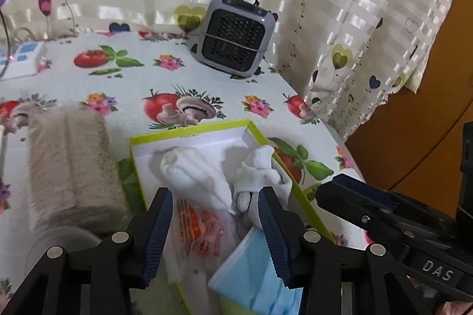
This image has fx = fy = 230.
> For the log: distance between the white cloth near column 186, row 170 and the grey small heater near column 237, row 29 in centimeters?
Roughly 27.3 cm.
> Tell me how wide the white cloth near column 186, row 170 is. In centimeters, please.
Roughly 3.5 cm.
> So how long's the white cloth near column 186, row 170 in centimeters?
Roughly 7.3 cm.
